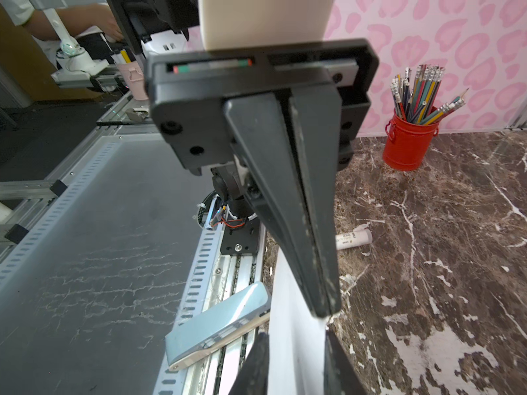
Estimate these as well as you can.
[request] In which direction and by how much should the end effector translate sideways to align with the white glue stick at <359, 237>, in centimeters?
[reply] About 11.9 cm right.
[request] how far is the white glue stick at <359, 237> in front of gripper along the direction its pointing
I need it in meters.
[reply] 0.262 m ahead.
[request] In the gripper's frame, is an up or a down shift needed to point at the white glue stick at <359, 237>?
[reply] Go down.
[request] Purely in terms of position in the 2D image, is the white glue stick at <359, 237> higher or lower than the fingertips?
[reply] The white glue stick at <359, 237> is higher in the 2D image.
